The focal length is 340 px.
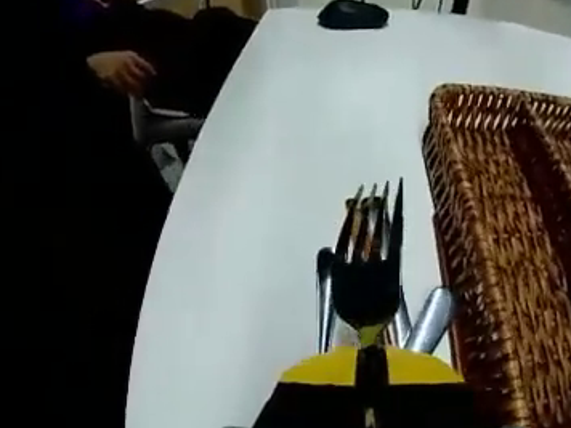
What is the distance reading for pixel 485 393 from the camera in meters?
0.13

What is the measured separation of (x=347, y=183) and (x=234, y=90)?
0.18m

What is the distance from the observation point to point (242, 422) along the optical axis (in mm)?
162

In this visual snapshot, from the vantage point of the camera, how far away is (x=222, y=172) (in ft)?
0.91

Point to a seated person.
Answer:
[76, 0]

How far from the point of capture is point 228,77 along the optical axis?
370 mm

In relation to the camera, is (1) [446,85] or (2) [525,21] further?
(2) [525,21]

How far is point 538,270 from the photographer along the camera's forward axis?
0.583ft

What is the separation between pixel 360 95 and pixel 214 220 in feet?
0.62

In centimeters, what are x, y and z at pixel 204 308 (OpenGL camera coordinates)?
(-5.4, -6.0, -20.7)

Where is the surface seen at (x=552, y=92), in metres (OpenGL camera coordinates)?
(0.318, 0.151, -0.297)

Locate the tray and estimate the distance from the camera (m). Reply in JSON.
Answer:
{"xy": [441, 209], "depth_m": 0.210}

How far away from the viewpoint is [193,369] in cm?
18.4

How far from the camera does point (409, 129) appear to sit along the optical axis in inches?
11.02

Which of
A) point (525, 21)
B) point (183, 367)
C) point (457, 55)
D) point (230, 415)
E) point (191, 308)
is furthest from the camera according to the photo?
point (525, 21)

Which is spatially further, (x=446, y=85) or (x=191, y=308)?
(x=446, y=85)

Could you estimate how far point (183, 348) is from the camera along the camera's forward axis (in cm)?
19.2

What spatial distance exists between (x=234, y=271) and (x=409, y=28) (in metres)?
0.42

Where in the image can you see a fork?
(368,257)

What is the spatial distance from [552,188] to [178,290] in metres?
0.27
